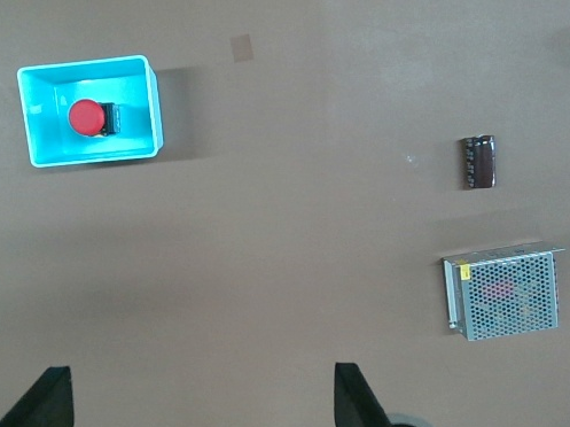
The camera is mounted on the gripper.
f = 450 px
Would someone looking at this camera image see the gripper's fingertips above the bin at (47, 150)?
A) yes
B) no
B) no
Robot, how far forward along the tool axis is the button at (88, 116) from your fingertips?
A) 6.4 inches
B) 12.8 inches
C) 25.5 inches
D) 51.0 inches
B) 12.8 inches
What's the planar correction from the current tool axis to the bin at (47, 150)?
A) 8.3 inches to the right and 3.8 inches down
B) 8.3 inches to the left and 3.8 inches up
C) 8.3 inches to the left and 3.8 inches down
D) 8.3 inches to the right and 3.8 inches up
B) 8.3 inches to the left and 3.8 inches up
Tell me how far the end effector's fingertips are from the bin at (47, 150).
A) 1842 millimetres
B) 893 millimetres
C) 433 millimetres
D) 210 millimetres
C) 433 millimetres
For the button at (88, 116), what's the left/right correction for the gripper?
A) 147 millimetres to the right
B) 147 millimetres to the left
B) 147 millimetres to the left
